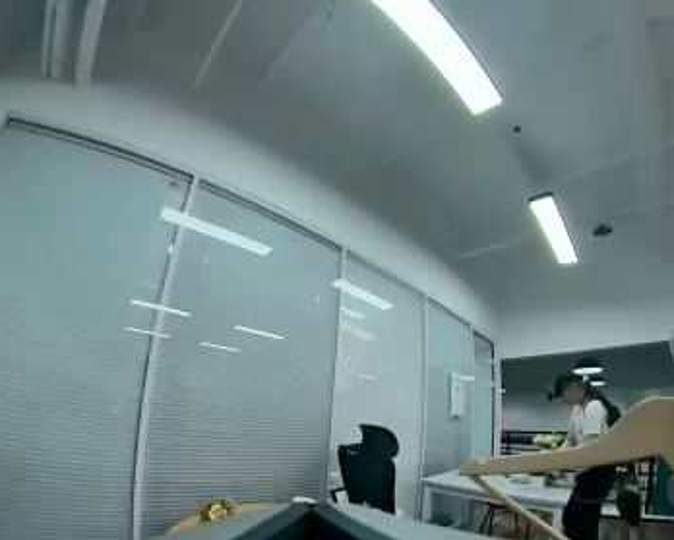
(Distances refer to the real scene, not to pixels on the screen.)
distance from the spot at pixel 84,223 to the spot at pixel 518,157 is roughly 3.34 m
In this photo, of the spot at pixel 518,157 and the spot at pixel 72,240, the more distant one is the spot at pixel 518,157.
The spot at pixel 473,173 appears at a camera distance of 2.88 m.
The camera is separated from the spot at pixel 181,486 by 0.93 m.
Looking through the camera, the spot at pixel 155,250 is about 1.29 m away.
